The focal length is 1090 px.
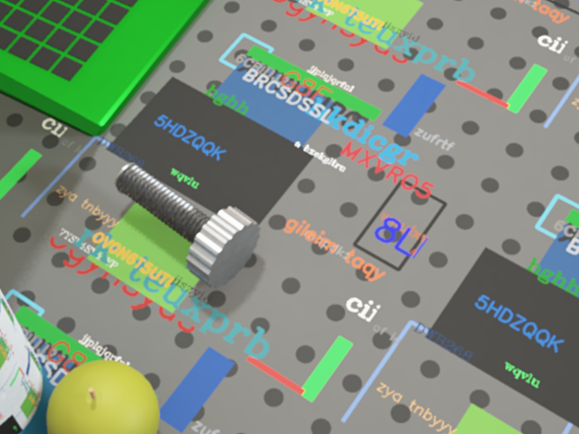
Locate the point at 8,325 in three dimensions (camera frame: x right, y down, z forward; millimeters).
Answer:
(-138, 53, 532)

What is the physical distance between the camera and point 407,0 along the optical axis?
0.788 metres

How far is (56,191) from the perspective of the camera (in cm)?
71.0

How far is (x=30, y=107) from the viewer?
74.3 cm

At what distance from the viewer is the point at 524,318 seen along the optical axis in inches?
25.81

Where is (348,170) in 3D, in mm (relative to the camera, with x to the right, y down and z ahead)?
(39, -31, 713)

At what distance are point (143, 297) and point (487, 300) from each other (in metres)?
0.210

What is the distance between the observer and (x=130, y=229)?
2.278ft

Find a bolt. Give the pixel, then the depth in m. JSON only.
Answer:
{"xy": [208, 237], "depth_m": 0.638}

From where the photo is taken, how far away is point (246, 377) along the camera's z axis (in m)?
0.640

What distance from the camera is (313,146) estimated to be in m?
0.724

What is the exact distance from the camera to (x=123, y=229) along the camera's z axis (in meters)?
0.694

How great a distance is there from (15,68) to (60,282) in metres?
0.169
